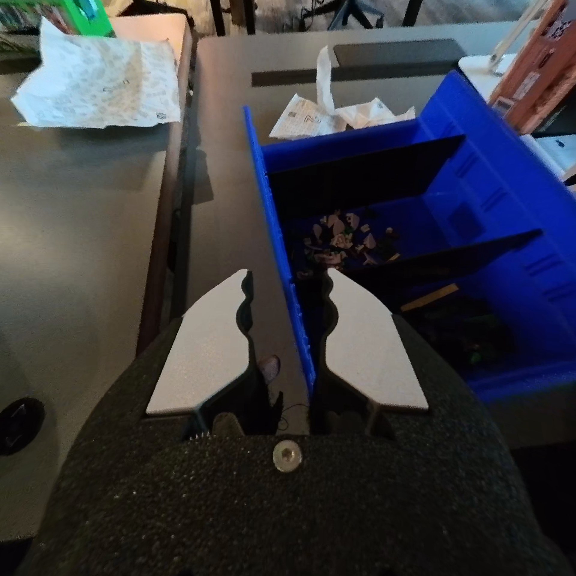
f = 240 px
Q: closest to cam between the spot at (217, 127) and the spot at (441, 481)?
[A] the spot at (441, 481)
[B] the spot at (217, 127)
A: A
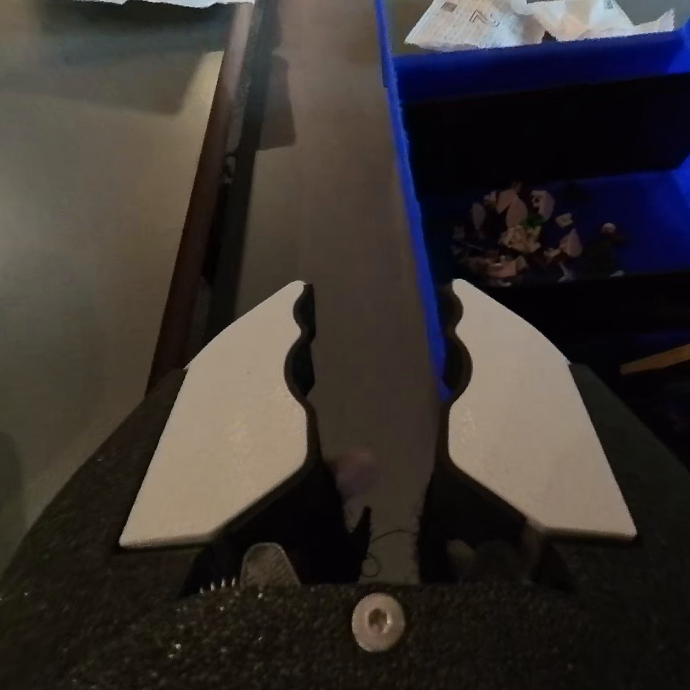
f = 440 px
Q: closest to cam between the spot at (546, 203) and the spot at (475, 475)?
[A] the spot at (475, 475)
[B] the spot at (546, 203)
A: A
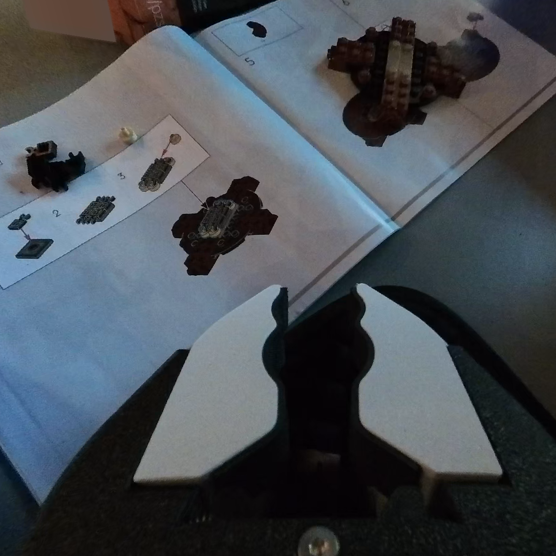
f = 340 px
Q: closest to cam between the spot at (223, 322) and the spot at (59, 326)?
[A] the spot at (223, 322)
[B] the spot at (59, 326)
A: A
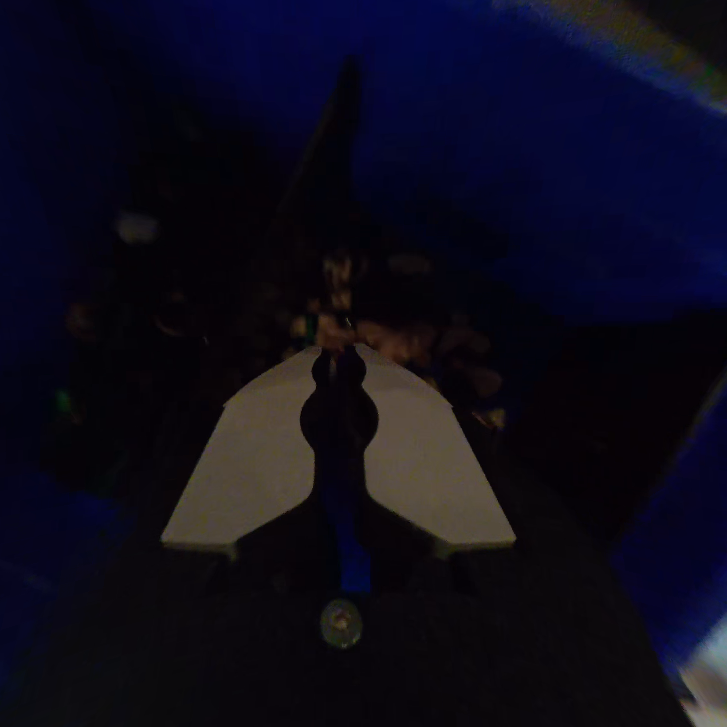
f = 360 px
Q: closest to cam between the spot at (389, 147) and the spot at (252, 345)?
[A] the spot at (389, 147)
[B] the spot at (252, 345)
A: A
